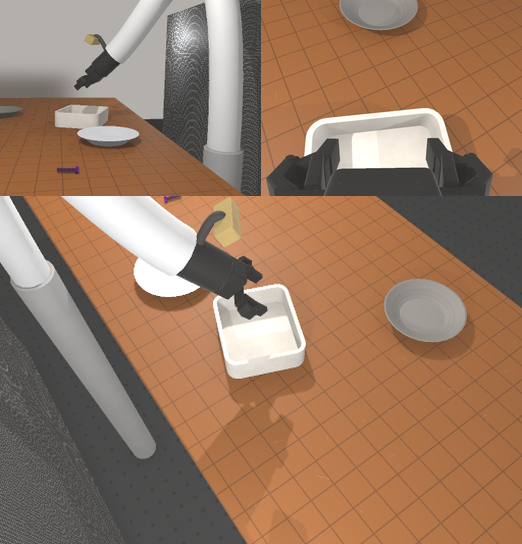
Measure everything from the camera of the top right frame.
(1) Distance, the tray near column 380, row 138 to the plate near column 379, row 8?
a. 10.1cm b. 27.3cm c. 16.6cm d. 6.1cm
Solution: b
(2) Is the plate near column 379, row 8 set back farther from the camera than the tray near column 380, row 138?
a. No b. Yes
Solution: b
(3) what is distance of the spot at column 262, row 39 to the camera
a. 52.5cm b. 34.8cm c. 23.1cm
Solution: b
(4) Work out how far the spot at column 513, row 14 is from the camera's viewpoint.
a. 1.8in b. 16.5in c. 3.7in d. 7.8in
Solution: b
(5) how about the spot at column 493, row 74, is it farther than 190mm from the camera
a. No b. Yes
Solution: b
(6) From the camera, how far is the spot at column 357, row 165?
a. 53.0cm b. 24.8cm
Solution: b
